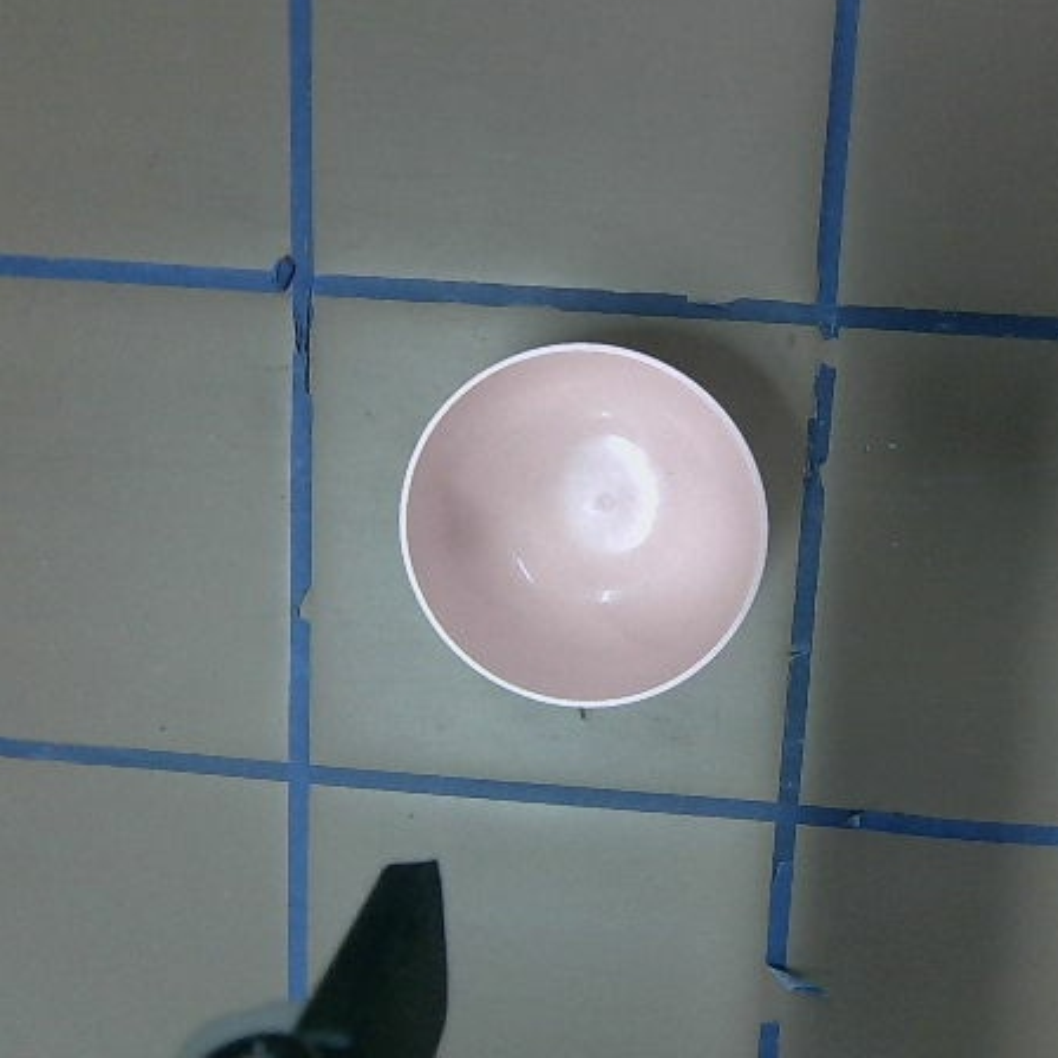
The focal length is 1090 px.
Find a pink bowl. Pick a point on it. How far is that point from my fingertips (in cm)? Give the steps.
Where the fingertips would meet: pixel (768, 887), depth ≈ 16.0 cm
Pink bowl: pixel (586, 504), depth ≈ 50.3 cm
Ahead = object depth − fingertip depth = 50.3 − 16.0 = 34.3 cm
Right of the fingertips ≈ -5.9 cm
Down from the fingertips ≈ -5.2 cm
Distance = √(ahead² + right² + down²) = √(34.3² + (-5.9)² + (-5.2)²) = 35.2 cm
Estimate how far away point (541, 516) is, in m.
0.504
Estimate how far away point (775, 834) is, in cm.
52.9
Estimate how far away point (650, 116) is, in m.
0.477
